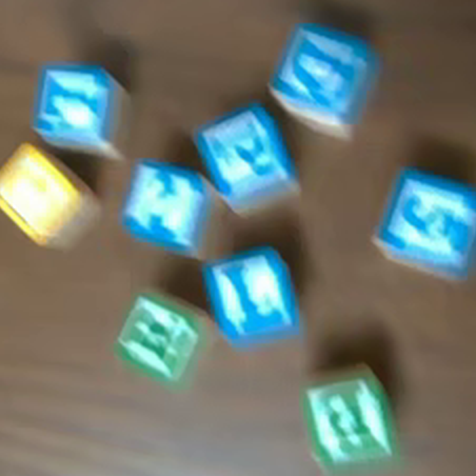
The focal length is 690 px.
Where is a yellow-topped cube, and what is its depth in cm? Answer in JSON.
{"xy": [34, 190], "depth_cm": 30.0}
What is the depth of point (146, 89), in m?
0.321
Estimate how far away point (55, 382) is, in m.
0.327
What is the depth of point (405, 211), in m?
0.262
